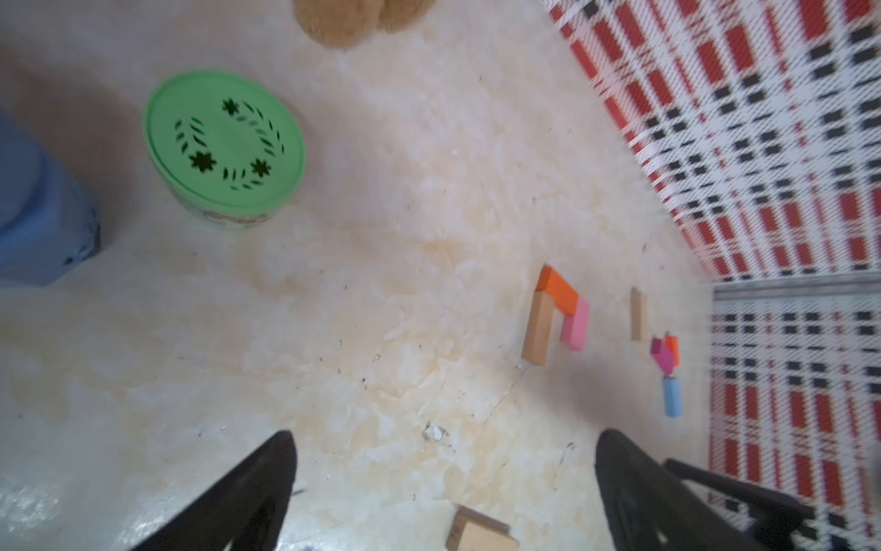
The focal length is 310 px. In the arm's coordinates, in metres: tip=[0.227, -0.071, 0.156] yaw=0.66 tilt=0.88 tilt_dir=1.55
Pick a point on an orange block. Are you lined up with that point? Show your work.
Orange block: at (552, 283)
Spot straight below the gripper: (314, 385)
Error right in the image: about 0.255 m
Error up in the image: about 0.084 m
Image right, in the arm's axes = (cos(yaw), sin(yaw)) = (cos(0.66), sin(0.66)) = (0.790, 0.613)
Image up, in the arm's axes = (-sin(yaw), cos(yaw)) = (-0.613, 0.790)
Move = error right * image right + error up * image up = 0.255 * (0.790, 0.613) + 0.084 * (-0.613, 0.790) = (0.150, 0.223) m
Target = tip + move = (0.227, -0.071) + (0.150, 0.223) = (0.377, 0.152) m
Length of the move = sqrt(0.150^2 + 0.223^2) = 0.269 m
Lined up (within 0.02 m)? 0.269 >= 0.02, so no
